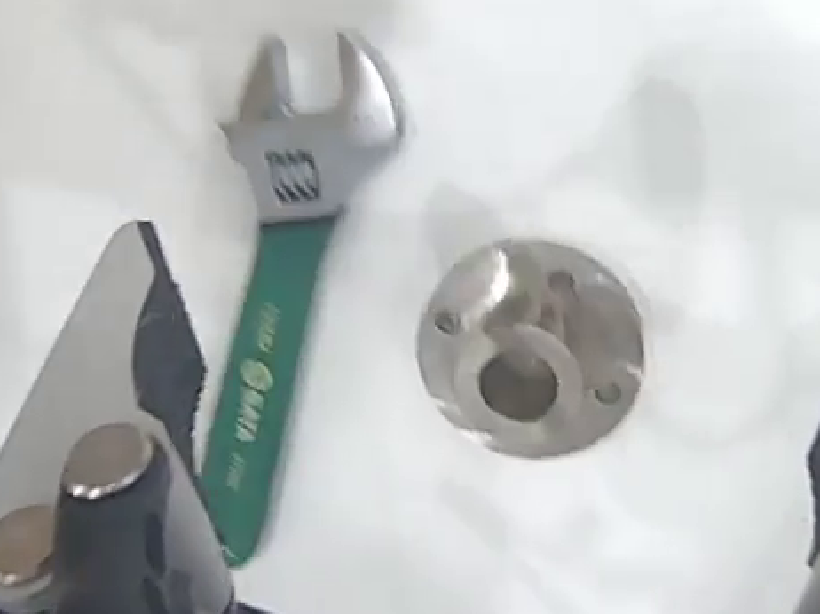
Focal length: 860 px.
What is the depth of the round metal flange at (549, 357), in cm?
21.0
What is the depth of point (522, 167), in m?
0.20
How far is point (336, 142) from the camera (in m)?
0.21
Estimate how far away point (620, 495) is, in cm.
22.2
